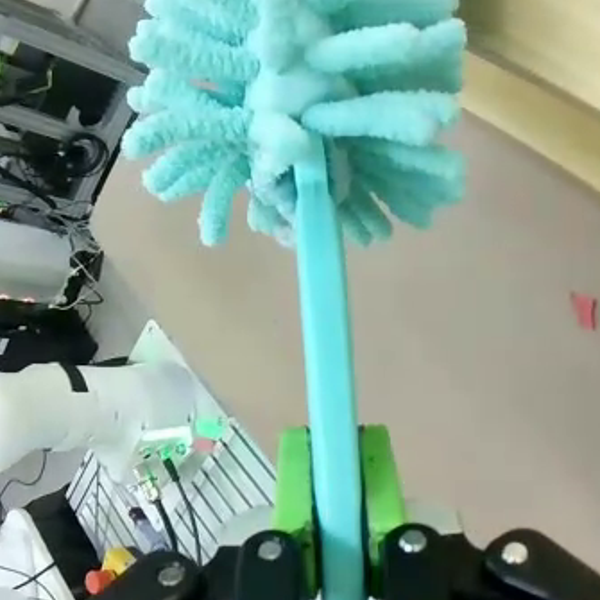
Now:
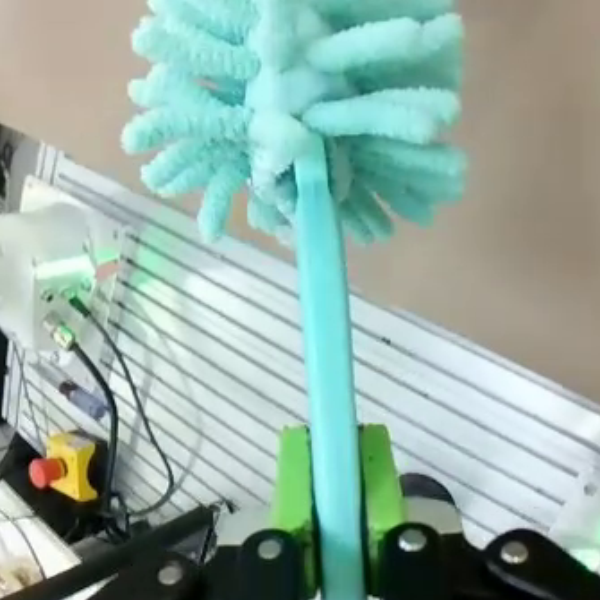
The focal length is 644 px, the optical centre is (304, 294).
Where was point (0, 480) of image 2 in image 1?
[54, 567]
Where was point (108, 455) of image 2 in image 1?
hidden
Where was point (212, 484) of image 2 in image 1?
out of view
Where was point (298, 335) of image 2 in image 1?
hidden
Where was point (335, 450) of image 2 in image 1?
moved
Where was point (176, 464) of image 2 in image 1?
out of view
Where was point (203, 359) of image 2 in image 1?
hidden
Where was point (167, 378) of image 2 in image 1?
hidden
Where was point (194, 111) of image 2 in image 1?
moved
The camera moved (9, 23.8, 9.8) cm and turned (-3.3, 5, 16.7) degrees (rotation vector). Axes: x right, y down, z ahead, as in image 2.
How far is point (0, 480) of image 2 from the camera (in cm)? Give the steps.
Same point in image 1: (54, 567)
Lens distortion: too large to triangulate
Depth by eye: about 84.8 cm
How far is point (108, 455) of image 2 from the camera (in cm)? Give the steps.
Same point in image 1: hidden, so can't triangulate
Depth by eye: about 83.2 cm
